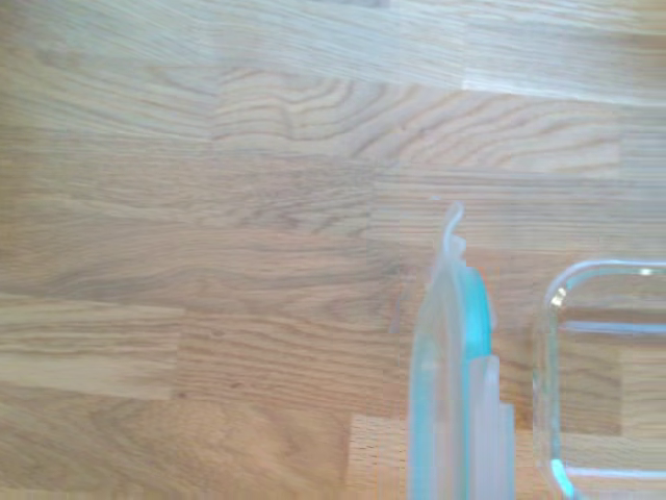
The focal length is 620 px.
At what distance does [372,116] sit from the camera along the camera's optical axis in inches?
15.22

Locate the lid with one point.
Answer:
(452, 385)

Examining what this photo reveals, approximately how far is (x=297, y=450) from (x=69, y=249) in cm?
17.2

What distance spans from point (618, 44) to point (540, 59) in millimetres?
54

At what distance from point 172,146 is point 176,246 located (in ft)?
0.203

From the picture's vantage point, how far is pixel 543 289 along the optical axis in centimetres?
36.8

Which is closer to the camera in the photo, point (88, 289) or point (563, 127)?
point (88, 289)

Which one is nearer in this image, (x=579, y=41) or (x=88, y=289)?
(x=88, y=289)

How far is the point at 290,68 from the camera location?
1.282 feet

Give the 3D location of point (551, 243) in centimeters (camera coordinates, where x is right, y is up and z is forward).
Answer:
(12.5, 0.7, 37.5)

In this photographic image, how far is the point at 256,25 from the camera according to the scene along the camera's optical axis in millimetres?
396

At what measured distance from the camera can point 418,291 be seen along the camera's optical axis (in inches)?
14.33

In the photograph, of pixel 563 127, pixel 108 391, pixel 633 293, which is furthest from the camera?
pixel 563 127

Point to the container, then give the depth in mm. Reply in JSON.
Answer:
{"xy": [603, 375], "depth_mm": 357}

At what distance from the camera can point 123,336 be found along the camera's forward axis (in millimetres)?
349

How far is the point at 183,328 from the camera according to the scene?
0.352 m

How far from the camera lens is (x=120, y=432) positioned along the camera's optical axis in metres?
0.338

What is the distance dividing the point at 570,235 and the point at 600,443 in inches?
4.68

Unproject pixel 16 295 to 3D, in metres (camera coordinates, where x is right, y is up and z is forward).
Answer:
(-0.182, -0.023, 0.351)
